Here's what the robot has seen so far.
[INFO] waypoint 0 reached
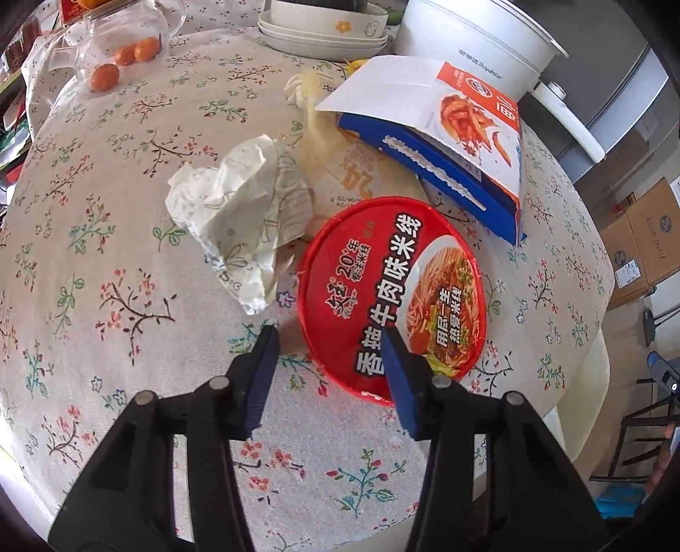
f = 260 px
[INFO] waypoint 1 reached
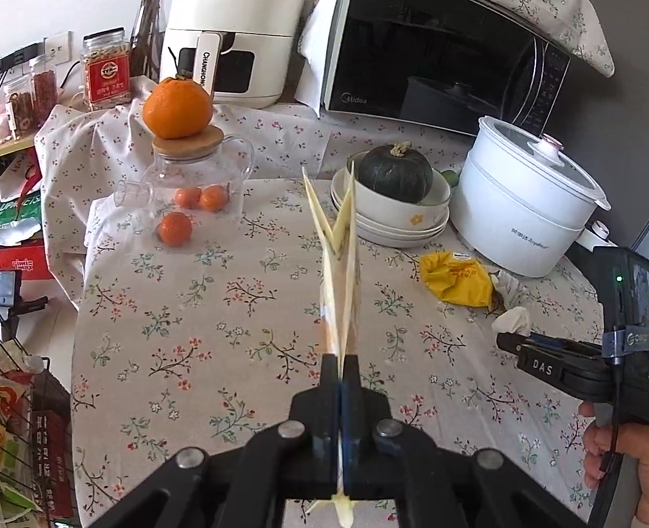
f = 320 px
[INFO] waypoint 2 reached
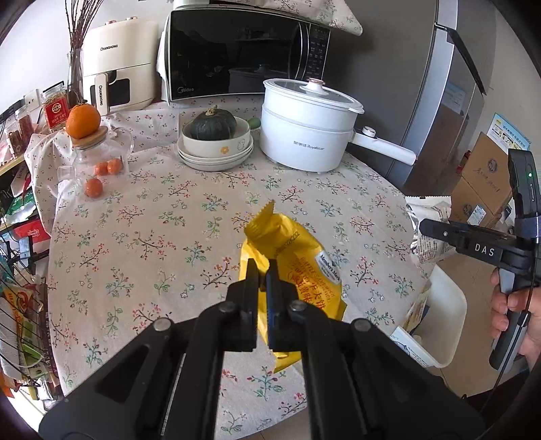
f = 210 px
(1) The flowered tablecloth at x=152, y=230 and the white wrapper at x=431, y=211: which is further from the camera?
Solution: the flowered tablecloth
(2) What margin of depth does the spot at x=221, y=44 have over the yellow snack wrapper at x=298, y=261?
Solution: 24.2 cm
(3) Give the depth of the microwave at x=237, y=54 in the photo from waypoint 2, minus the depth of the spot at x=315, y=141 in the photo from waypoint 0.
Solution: 26.1 cm
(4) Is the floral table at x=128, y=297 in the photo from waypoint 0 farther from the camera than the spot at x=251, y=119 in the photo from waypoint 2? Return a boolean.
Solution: false
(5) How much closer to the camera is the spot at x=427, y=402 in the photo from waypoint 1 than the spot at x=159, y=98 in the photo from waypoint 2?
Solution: 24.5 cm
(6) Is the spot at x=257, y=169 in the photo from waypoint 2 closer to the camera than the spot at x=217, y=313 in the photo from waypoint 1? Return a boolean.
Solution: false
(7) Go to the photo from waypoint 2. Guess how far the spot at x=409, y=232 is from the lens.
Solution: 36.6 cm
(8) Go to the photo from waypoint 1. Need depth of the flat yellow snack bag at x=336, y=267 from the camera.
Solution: 13.4 cm
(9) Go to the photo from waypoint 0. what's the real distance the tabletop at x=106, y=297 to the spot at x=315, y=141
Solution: 15.9 cm
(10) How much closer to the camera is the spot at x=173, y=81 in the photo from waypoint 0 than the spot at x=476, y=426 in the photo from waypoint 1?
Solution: 6.8 cm
